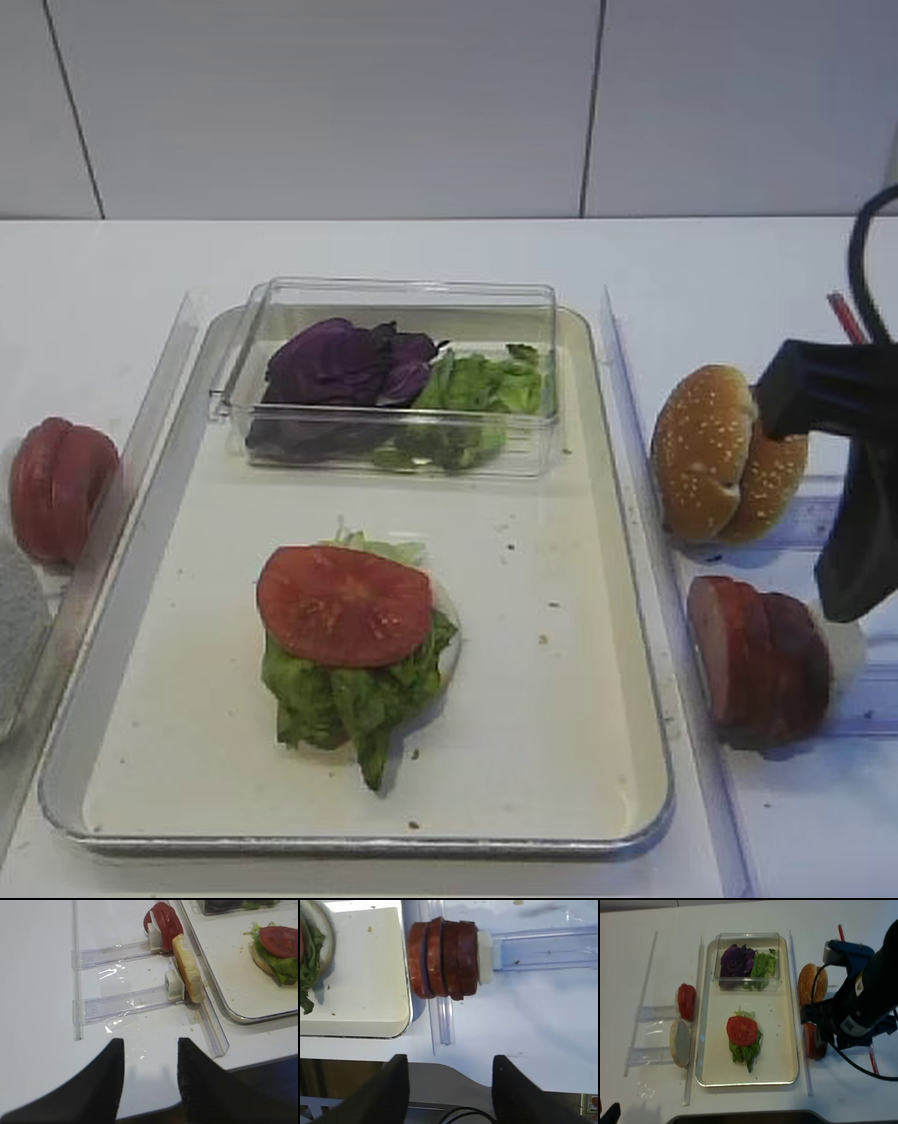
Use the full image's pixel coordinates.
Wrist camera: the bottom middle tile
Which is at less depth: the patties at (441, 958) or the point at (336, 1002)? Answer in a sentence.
The patties at (441, 958) are nearer the lens.

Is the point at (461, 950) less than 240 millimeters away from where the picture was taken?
Yes.

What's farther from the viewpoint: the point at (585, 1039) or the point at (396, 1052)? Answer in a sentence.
I think the point at (396, 1052).

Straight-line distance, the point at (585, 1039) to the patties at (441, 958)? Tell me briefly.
Looks like 157 millimeters.

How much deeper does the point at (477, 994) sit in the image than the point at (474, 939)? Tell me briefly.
Roughly 63 millimeters farther from the camera.

